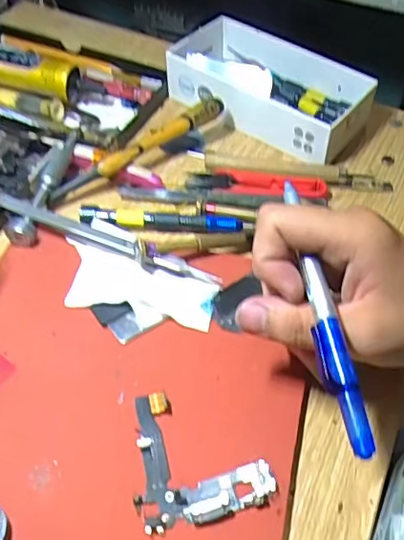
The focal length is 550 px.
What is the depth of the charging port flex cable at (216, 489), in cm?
27.2
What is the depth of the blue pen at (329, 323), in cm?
25.9
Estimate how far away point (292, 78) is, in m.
0.421
